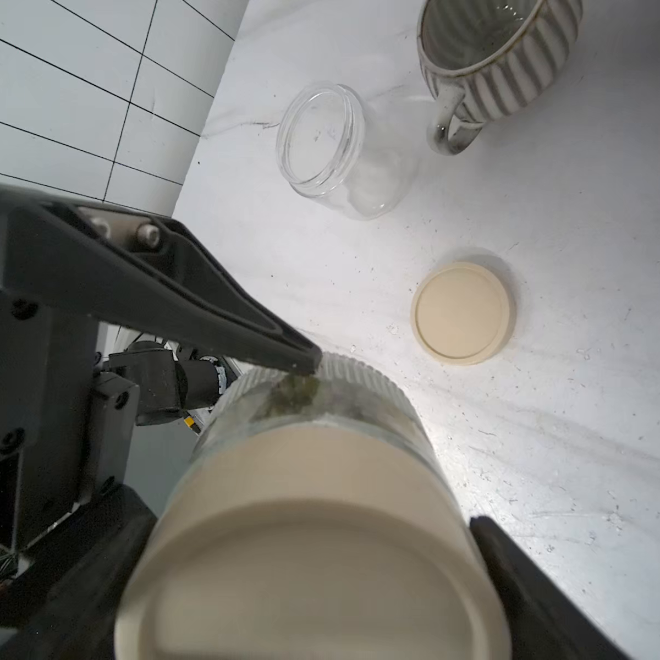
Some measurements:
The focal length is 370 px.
What does the beige lid at (461, 303) measure across?
(A) 7.9 cm (B) 14.8 cm
A

